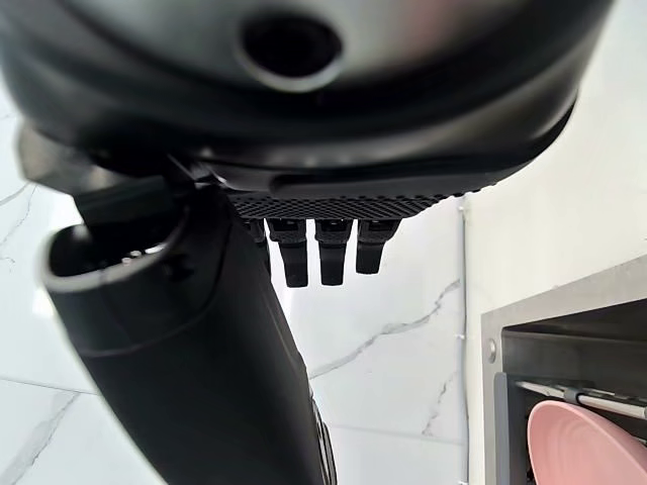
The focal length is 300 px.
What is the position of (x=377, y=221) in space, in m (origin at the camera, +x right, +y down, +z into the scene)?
(0.025, -0.015, 0.140)

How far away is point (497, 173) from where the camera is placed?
6.3 centimetres

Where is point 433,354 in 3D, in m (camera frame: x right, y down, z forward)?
(0.161, 0.146, 0.451)

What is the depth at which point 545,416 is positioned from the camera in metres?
0.20

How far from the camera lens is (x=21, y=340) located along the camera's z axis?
0.48 m

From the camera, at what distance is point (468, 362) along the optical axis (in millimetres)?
440

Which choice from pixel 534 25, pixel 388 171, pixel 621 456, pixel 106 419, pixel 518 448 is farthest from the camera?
pixel 106 419

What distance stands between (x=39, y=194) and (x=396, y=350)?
672mm

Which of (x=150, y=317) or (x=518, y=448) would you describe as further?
(x=518, y=448)

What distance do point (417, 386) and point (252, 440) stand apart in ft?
1.43

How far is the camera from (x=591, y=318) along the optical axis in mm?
189

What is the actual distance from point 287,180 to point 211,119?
0.02 metres

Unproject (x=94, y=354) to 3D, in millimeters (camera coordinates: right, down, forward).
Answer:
(-35, 15, 47)

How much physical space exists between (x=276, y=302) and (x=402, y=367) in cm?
42.6

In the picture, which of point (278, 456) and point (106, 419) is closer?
point (278, 456)

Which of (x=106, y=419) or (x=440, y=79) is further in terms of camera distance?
(x=106, y=419)

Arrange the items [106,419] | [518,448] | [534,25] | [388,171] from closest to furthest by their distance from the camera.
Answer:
[534,25]
[388,171]
[518,448]
[106,419]

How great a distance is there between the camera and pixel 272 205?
0.09 meters

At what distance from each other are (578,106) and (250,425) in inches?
14.41

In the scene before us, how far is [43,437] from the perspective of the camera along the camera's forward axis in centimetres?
44.4

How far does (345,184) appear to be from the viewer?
0.212 feet

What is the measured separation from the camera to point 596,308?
0.582 ft

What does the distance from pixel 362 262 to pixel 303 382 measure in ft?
0.35
